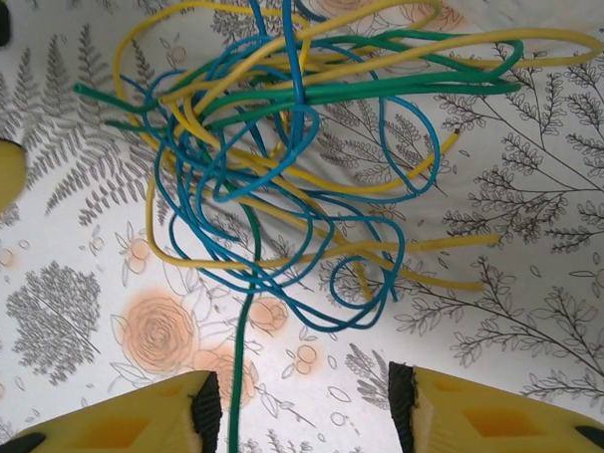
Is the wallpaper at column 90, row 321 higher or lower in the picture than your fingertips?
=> higher
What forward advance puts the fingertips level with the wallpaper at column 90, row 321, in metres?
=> 0.094 m
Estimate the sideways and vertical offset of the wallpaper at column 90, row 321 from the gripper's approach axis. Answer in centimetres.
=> left: 11.0 cm, down: 5.1 cm
